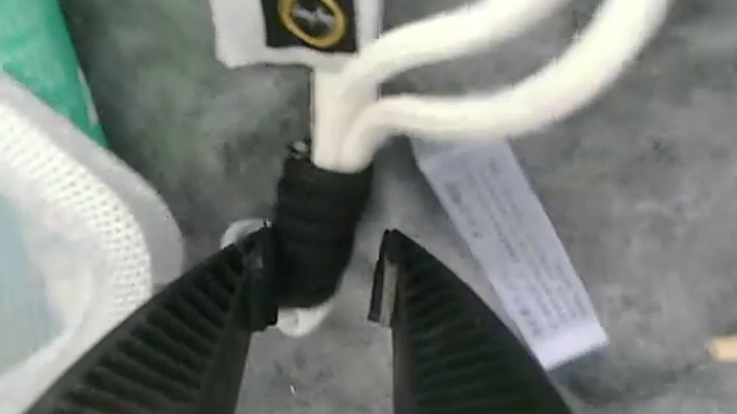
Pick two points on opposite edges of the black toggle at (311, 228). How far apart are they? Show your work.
Real size ≈ 1.7 cm
Edges: (271, 217), (352, 241)
Apparent size = sqrt((352 - 271)^2 + (241 - 217)^2) = 84 px
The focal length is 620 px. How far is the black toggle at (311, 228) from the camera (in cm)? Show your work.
Distance = focal length * real size / apparent size = 620 * 1.7 / 84 = 12.5 cm
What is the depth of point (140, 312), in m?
0.104
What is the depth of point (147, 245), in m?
0.109
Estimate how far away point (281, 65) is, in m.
0.121
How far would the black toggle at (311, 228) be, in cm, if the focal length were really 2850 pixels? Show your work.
Distance = focal length * real size / apparent size = 2850 * 1.7 / 84 = 57.7 cm
